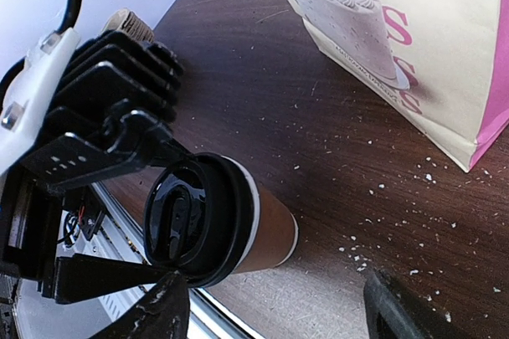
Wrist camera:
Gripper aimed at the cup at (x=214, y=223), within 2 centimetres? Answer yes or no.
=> No
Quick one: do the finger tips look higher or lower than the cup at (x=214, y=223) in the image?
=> Lower
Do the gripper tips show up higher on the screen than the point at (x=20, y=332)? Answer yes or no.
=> Yes
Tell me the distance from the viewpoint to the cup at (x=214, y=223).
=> About 14.3 centimetres
